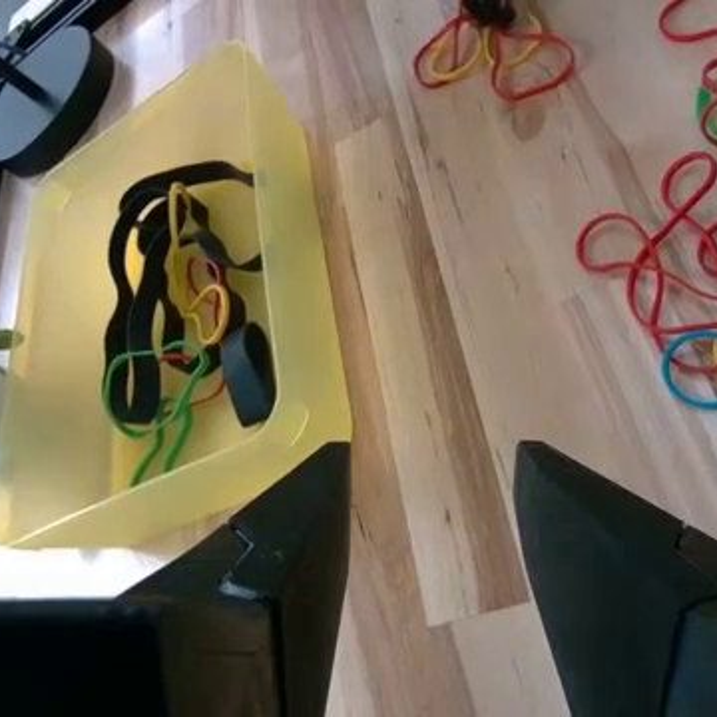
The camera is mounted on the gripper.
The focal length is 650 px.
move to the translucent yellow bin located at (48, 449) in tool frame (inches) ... left: 8; down: 4; forward: 9
